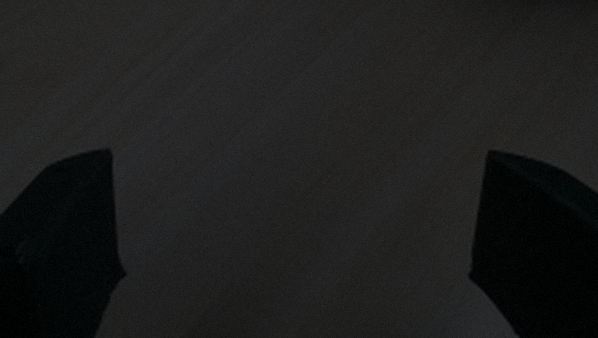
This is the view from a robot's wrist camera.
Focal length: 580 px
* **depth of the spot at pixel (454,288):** 0.137 metres.
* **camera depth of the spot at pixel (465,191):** 0.152 metres.
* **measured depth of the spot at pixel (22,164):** 0.141 metres.
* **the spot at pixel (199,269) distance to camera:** 0.132 metres.
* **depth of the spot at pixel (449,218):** 0.147 metres.
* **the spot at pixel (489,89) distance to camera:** 0.171 metres.
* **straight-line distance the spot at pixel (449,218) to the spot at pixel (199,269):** 0.062 metres.
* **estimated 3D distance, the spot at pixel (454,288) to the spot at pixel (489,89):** 0.063 metres.
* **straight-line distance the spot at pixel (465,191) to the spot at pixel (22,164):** 0.112 metres.
